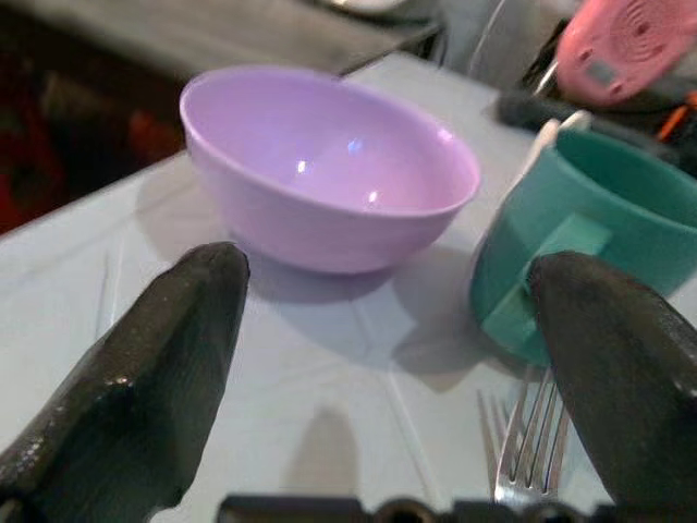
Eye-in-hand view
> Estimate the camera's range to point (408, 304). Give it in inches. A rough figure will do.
9 inches
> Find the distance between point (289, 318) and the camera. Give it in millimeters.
195 millimeters
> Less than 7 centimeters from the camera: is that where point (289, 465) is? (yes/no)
no
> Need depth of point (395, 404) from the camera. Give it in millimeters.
177 millimeters
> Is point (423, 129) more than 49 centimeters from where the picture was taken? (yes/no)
no
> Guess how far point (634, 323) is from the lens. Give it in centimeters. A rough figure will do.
7 centimeters
